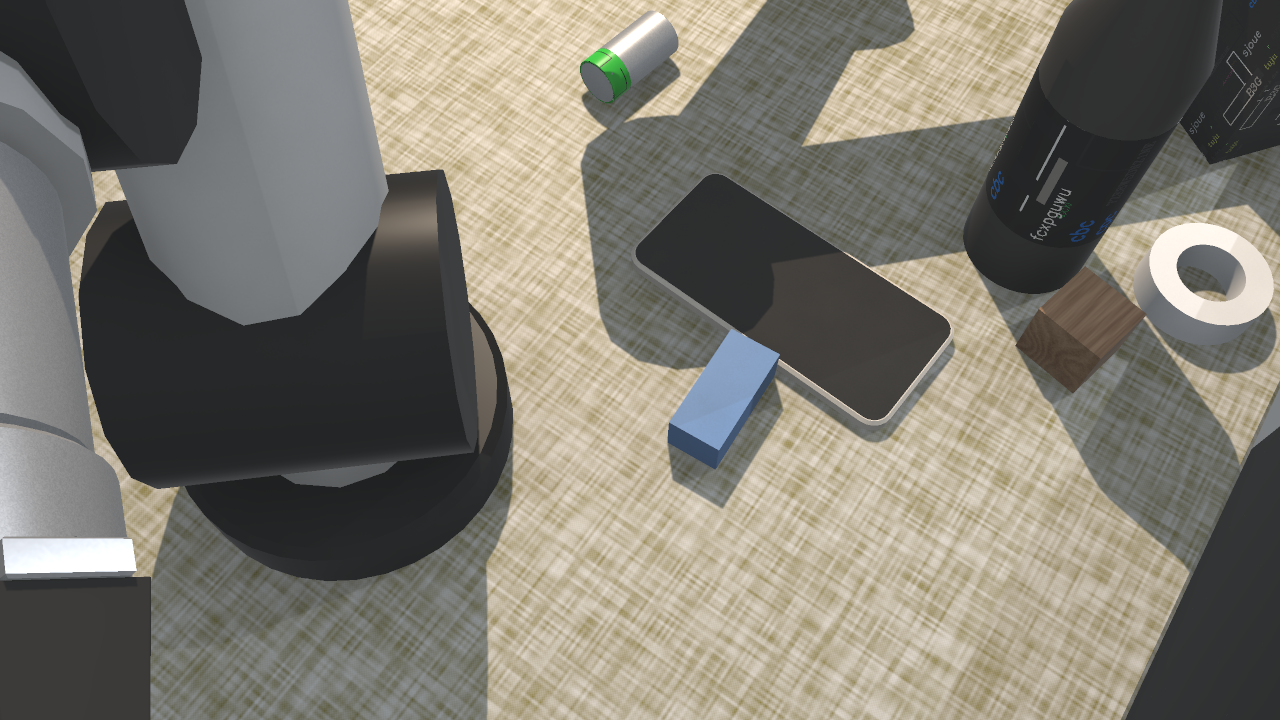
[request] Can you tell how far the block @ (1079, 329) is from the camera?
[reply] 48.7 cm.
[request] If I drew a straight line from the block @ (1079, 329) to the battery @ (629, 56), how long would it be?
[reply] 26.1 cm.
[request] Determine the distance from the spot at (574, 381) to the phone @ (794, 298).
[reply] 11.2 cm.
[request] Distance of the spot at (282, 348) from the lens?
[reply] 36.2 cm.
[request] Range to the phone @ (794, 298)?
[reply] 52.3 cm.
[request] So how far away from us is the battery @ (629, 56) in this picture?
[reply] 57.4 cm.
